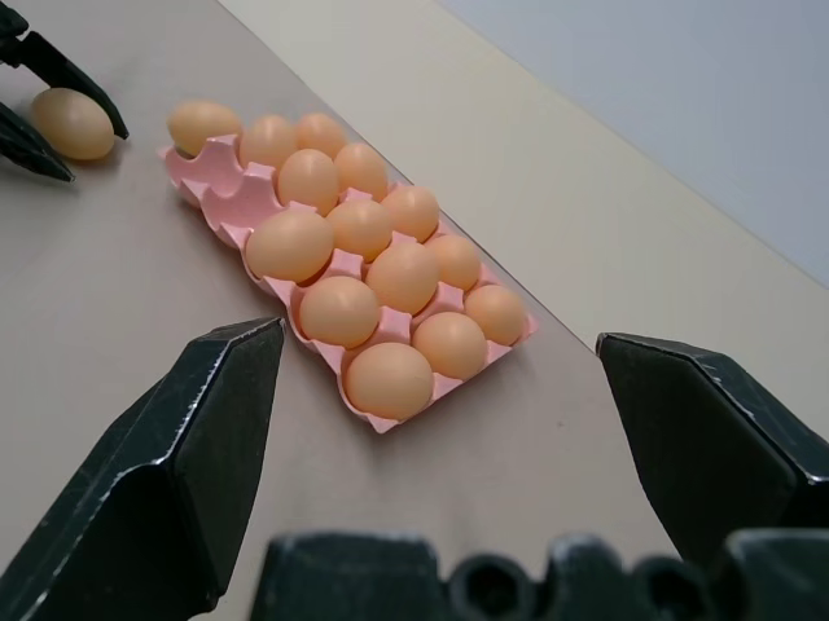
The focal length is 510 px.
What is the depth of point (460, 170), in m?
0.483
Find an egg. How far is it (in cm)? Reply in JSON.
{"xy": [390, 381], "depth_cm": 24.1}
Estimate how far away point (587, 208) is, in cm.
51.4
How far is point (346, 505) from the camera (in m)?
0.233
